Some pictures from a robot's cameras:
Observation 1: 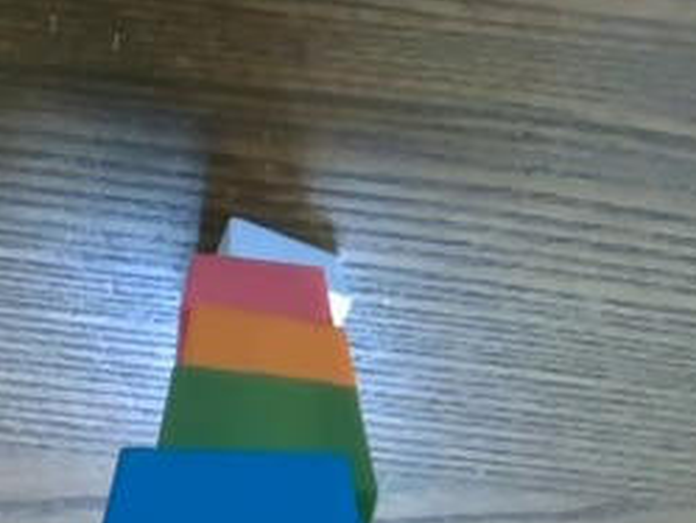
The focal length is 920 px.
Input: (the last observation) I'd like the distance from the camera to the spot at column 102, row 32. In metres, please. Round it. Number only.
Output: 0.18
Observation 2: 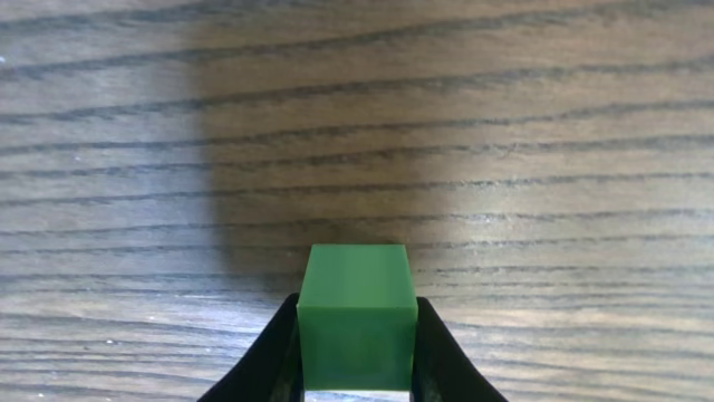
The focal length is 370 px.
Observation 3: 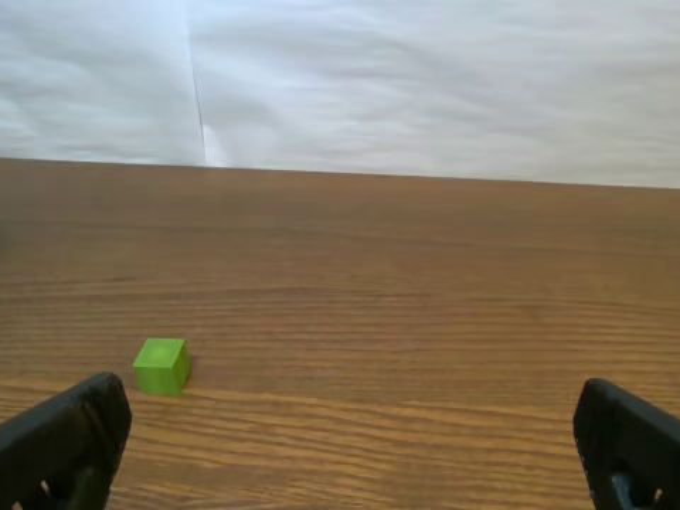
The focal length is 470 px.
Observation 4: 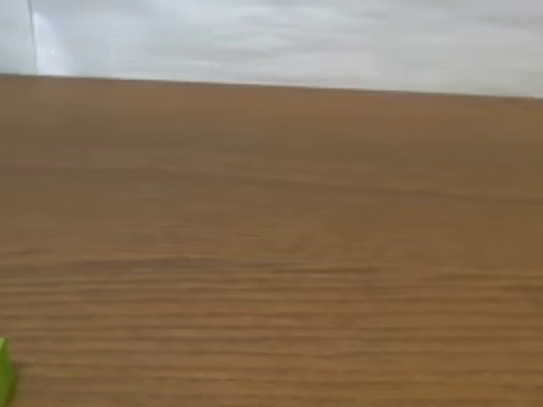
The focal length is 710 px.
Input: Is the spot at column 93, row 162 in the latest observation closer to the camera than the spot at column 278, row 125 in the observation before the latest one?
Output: yes
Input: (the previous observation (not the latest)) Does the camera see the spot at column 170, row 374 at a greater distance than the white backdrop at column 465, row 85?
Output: no
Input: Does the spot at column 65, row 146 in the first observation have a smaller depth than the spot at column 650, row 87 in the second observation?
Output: no
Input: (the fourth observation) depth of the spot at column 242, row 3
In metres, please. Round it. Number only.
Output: 0.61
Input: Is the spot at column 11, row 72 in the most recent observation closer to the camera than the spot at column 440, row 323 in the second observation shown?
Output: no
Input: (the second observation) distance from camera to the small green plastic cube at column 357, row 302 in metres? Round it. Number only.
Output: 0.08
